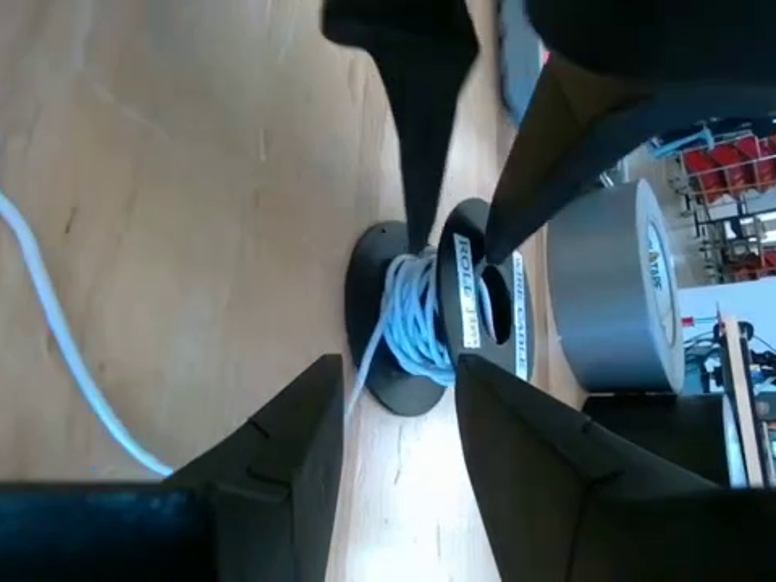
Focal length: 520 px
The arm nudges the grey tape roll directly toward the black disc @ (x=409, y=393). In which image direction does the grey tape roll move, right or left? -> left
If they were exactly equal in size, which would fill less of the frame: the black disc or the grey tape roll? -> the grey tape roll
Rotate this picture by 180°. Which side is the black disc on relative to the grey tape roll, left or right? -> right
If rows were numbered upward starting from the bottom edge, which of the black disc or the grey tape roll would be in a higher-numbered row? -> the grey tape roll
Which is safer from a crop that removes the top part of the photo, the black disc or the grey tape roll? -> the black disc
